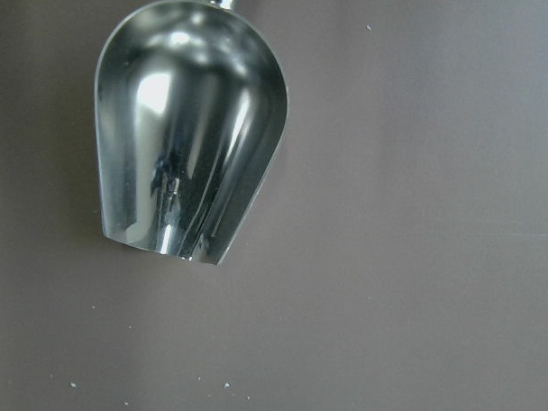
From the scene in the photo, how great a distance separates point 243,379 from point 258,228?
10.4cm

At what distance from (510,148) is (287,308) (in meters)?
0.18

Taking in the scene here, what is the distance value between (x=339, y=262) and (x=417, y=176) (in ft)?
0.24

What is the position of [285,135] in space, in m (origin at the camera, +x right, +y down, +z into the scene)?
(0.007, -0.043, 0.254)

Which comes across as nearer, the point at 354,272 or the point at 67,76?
the point at 67,76

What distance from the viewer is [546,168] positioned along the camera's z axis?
26.7 centimetres

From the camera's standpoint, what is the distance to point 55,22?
0.23 meters

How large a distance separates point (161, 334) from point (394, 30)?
0.788ft

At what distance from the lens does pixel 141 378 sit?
0.28 meters

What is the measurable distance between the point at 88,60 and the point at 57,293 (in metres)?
0.14

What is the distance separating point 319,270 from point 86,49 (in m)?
0.19

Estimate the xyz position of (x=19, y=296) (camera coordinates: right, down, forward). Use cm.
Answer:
(-16.0, 5.7, 26.3)

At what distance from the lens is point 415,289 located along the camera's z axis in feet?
0.91

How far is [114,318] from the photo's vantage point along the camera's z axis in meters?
0.27

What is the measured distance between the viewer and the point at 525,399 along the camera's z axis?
297 mm

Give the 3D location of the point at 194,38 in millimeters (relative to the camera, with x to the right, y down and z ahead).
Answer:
(-44, -92, 228)

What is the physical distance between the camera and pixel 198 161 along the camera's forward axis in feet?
0.81

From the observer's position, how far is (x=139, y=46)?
8.95 inches

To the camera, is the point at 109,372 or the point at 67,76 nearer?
the point at 67,76

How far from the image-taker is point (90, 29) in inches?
9.30
